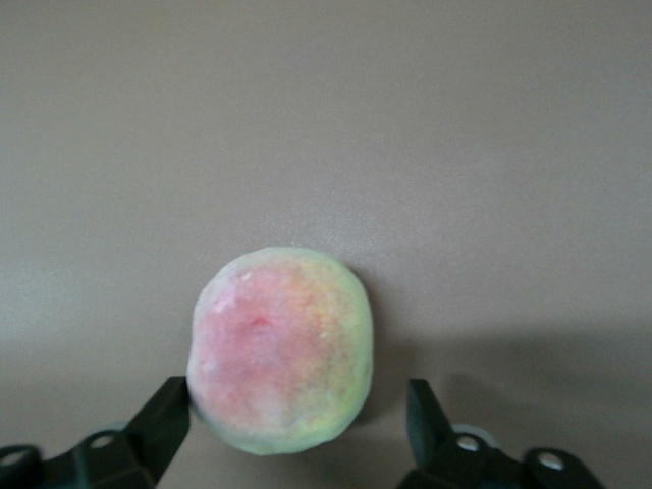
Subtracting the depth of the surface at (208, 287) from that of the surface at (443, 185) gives 1.5 in.
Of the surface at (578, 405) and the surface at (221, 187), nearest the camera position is the surface at (578, 405).
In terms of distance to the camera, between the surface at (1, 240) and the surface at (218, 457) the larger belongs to the surface at (1, 240).
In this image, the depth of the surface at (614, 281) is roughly 6.5 in.
